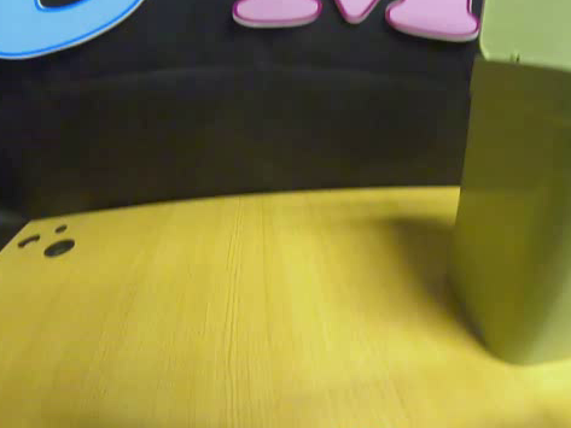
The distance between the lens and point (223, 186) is 0.599 metres.
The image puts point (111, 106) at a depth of 0.497 metres.
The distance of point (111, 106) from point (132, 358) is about 0.387 metres.
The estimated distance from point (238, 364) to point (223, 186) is 0.359 metres.
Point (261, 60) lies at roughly 0.490 metres from the camera.
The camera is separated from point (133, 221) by 0.585 metres.
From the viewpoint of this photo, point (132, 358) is 0.308 metres away.
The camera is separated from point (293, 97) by 0.525 metres.
